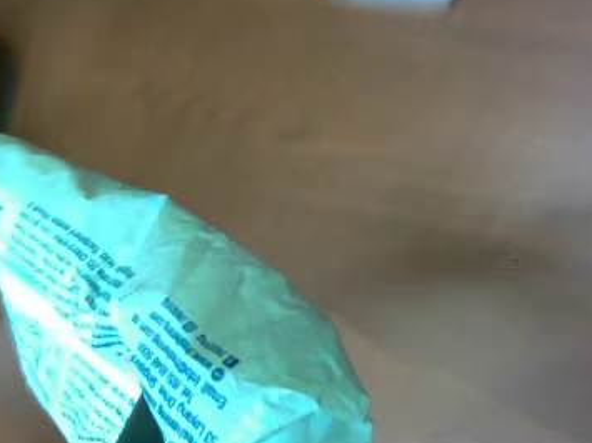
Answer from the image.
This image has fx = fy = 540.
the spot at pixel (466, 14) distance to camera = 365 millimeters
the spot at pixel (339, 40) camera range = 405 millimeters
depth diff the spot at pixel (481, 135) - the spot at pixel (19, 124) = -227 millimeters
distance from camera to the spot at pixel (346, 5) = 404 millimeters
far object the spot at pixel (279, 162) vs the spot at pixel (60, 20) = the spot at pixel (60, 20)
